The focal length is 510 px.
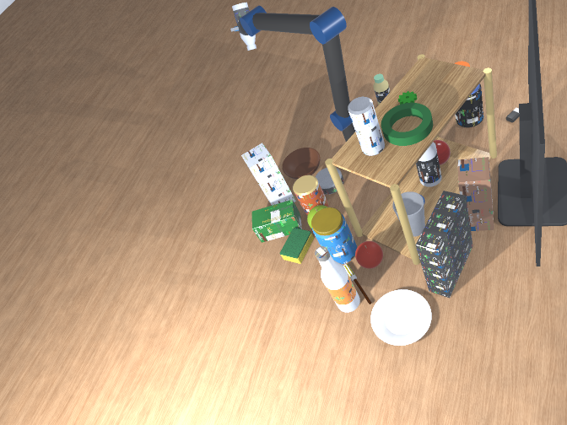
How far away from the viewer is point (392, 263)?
1304mm

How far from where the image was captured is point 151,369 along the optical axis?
137.5 cm

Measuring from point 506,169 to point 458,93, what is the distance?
0.303 m

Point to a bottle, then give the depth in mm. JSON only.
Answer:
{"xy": [380, 88], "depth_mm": 1624}

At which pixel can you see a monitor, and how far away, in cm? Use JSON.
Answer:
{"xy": [555, 167], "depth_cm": 128.9}

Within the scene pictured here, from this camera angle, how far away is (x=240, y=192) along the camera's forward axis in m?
1.670

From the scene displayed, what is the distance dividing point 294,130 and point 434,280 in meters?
0.808

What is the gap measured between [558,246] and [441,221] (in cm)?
32.5

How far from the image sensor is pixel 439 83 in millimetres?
1215

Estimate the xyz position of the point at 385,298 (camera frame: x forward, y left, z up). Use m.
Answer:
(1.235, -0.248, -0.211)

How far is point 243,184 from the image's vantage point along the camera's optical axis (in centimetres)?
168.9

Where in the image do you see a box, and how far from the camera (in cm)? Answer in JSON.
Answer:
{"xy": [267, 174], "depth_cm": 145.0}

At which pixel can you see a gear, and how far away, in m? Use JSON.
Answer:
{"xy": [407, 98], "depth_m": 1.210}

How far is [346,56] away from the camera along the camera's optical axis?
1924 millimetres

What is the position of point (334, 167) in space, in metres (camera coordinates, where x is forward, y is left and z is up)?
(1.191, -0.119, 0.105)

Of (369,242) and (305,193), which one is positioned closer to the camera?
(369,242)

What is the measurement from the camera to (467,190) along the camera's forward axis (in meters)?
1.156

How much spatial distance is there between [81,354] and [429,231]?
3.408 ft

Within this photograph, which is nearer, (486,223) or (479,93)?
(486,223)

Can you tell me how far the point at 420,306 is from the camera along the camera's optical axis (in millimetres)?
1193
